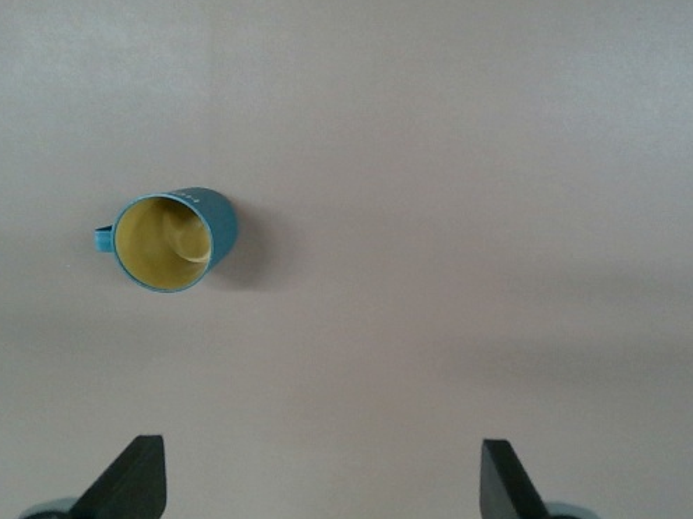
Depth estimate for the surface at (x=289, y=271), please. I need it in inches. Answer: about 21.2 inches
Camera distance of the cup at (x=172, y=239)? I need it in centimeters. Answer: about 53.3 centimeters
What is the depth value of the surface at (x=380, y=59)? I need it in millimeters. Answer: about 490 millimeters
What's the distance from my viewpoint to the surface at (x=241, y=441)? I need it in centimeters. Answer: about 58.3 centimeters
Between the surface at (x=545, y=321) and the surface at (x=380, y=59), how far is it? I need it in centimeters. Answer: about 30.1 centimeters
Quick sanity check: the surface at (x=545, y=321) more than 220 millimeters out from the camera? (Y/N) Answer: Y
